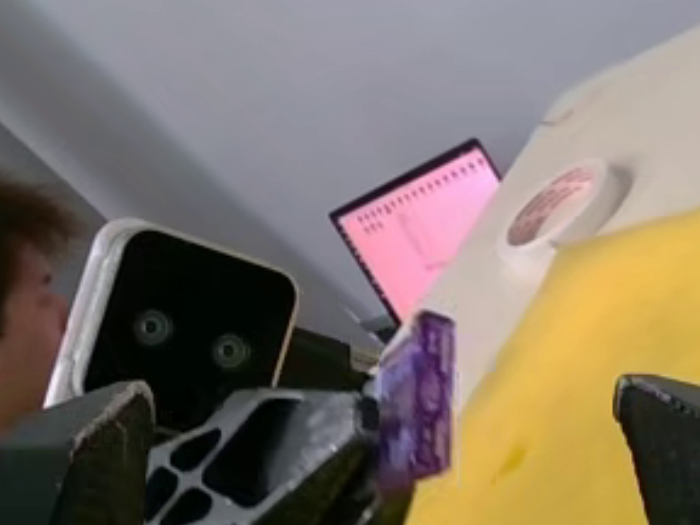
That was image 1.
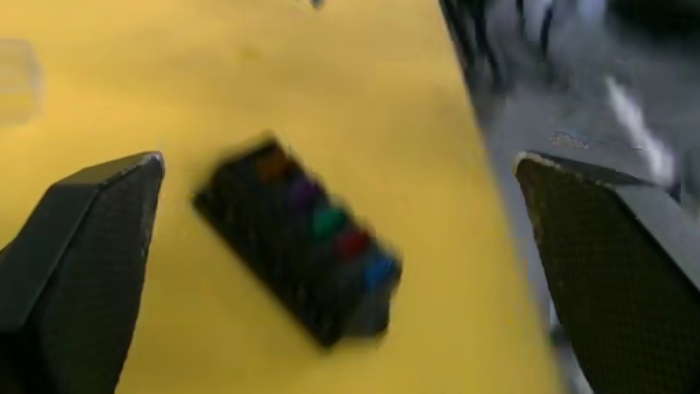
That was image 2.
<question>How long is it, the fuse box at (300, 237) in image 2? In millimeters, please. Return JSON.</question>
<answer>{"value_mm": 106}</answer>
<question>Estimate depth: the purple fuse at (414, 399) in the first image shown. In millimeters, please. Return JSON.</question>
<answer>{"value_mm": 100}</answer>
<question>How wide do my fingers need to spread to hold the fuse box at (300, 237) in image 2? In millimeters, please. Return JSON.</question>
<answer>{"value_mm": 50}</answer>
